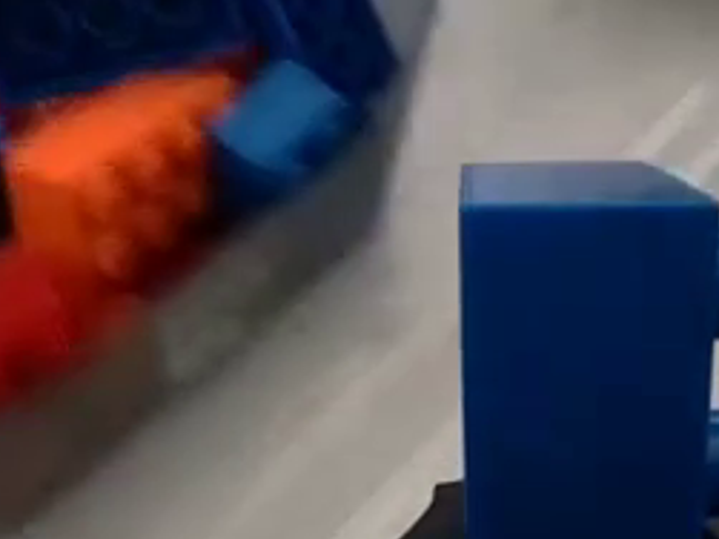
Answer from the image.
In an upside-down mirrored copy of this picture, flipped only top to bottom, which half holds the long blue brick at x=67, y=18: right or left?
Left.
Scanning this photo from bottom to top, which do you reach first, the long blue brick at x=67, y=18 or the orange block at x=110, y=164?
The orange block.
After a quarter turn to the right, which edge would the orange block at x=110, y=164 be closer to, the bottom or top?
Top.
